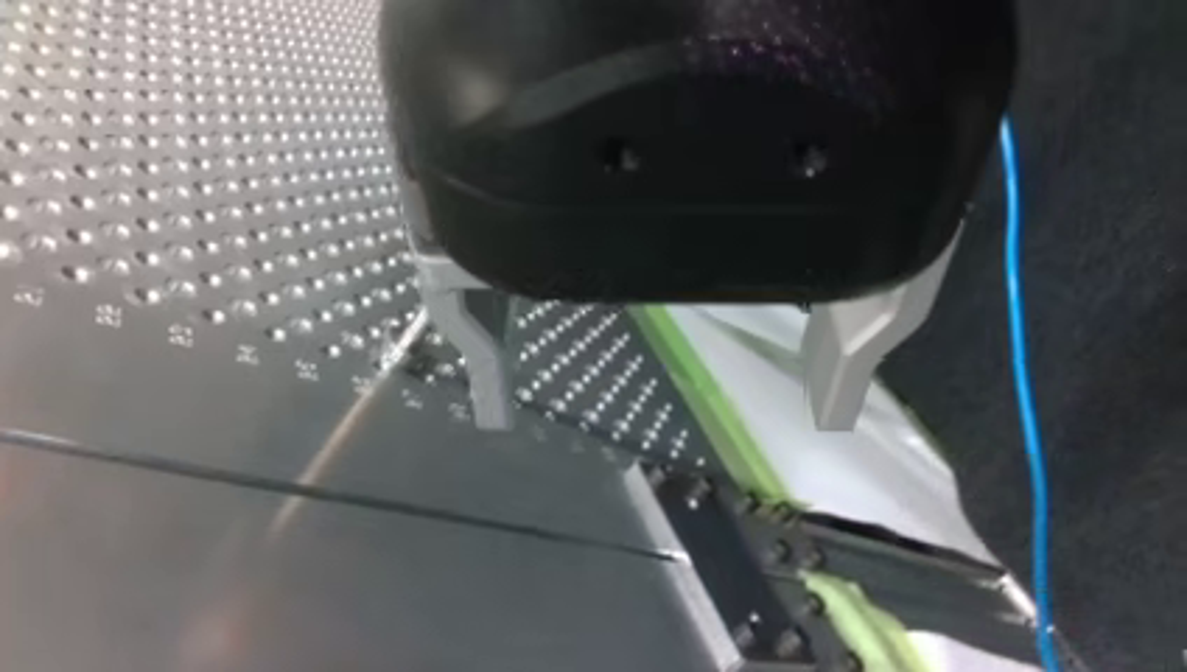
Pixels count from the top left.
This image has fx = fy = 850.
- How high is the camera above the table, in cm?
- 16.2 cm
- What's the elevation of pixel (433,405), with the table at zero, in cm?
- 0.0 cm
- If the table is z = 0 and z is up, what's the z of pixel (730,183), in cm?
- 15.2 cm
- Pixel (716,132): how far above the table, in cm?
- 15.5 cm
